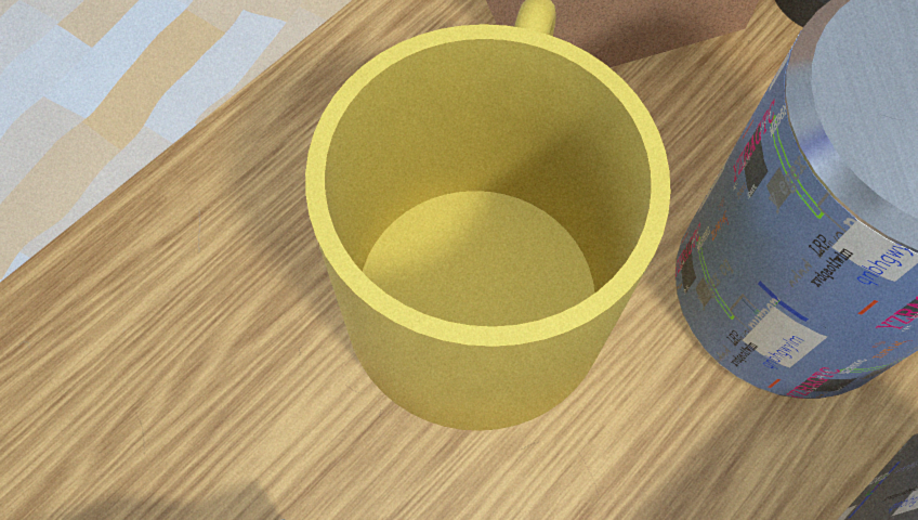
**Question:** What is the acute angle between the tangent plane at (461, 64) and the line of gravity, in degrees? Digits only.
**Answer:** 0

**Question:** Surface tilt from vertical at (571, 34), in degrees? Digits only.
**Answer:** 0

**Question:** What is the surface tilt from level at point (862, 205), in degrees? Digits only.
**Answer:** 45

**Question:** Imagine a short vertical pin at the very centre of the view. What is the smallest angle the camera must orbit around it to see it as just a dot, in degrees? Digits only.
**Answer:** 24

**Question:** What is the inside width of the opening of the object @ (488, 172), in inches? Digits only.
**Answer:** 3.0

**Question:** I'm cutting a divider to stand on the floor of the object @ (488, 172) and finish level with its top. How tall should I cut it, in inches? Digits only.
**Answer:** 3.1

